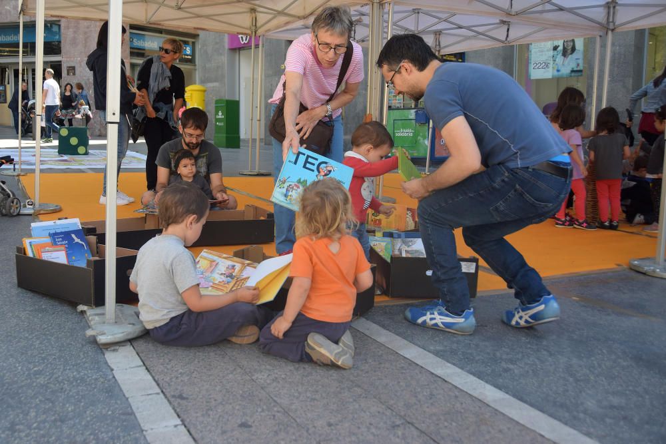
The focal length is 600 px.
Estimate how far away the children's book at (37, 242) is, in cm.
365.0
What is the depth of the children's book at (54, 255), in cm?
368.6
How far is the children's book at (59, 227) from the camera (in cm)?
379.3
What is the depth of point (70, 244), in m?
3.748
